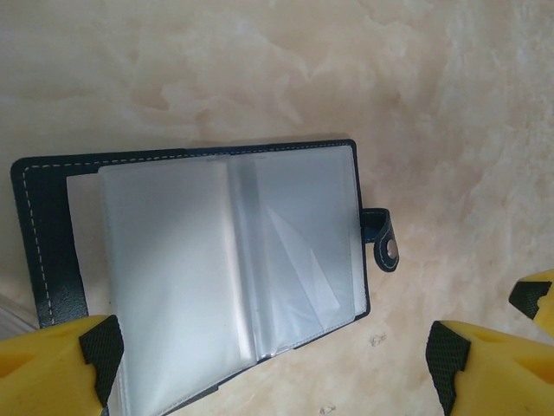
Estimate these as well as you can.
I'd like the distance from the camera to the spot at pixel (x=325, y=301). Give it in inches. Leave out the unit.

7.0

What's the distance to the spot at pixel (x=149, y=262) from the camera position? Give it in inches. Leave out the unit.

5.1

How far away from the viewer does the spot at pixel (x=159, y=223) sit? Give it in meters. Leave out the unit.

0.131

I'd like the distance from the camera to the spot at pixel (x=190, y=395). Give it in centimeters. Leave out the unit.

13.9

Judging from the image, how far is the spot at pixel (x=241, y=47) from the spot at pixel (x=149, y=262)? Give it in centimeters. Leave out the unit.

10.5

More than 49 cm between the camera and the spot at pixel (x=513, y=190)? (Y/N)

N

